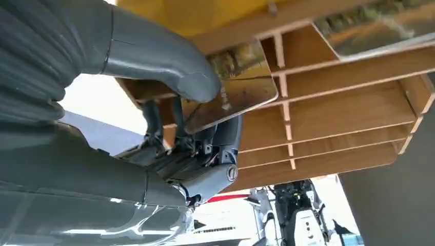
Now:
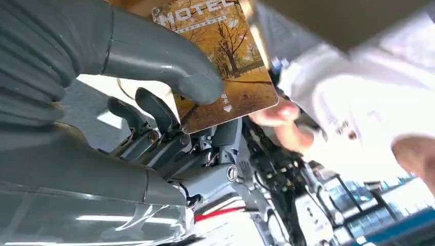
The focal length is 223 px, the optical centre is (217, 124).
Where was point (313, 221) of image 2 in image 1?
[308, 236]
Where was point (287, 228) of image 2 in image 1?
[282, 233]
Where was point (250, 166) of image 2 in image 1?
hidden
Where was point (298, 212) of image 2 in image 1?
[296, 224]
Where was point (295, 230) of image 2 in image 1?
[288, 237]
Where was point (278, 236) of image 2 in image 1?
[271, 239]
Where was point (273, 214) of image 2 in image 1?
[272, 218]
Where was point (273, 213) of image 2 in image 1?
[272, 218]
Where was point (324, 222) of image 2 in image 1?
[319, 239]
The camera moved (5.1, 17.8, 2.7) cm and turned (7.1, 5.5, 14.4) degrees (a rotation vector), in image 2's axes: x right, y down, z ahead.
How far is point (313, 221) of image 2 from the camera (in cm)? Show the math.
Match in image 1: (308, 236)
Lens distortion: small
Without the rotation = (308, 236) rotated by (-7.1, -5.5, -14.4) degrees = (318, 242)
Shift in y = 242 - 221 = 21 px
Pixels from centre = 242 - 124 = 118 px
Depth = (focal length × move down - pixels from centre × move ahead) / shift = (223 × 17.8 - 118 × 2.7) / 21 = (3969.4 - 318.6) / 21 = 3650.8 / 21 = 173.8 cm
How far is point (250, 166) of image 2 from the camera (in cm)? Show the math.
Match in image 1: hidden, so can't triangulate
Depth ≈ 205.5 cm
